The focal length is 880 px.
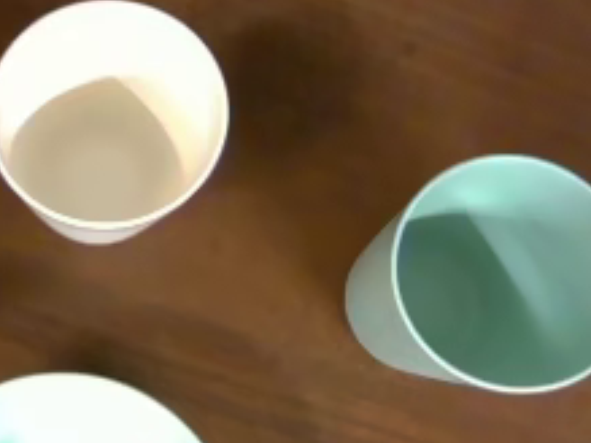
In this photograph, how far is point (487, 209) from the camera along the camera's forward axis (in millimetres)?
346

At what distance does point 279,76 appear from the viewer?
1.269 ft

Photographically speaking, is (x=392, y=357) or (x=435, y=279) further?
(x=435, y=279)

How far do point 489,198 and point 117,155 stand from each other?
143 mm

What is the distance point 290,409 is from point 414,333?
3.45 inches

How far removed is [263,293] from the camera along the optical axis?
1.196 feet

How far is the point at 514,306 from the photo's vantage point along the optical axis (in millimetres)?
363

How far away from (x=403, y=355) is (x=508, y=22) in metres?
0.171

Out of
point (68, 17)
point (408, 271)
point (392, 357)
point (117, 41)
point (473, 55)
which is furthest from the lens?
point (473, 55)

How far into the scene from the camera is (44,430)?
0.325m

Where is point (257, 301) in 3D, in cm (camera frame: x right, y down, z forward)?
(-1.6, 3.3, 36.3)

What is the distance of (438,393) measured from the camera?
0.373 meters

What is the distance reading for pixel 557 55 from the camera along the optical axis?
419mm

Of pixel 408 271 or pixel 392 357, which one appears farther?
pixel 408 271

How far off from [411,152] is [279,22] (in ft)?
0.259

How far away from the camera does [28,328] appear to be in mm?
338

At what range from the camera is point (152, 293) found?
0.353m

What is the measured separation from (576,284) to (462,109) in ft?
0.340

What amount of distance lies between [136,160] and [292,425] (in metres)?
0.124

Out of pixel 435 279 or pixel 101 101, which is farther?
pixel 435 279

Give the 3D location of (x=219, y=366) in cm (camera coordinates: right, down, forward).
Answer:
(-3.1, 5.8, 35.4)

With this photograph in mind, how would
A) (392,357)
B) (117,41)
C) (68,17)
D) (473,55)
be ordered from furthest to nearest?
(473,55), (392,357), (117,41), (68,17)

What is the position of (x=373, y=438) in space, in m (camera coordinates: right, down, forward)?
(0.030, 0.087, 0.363)
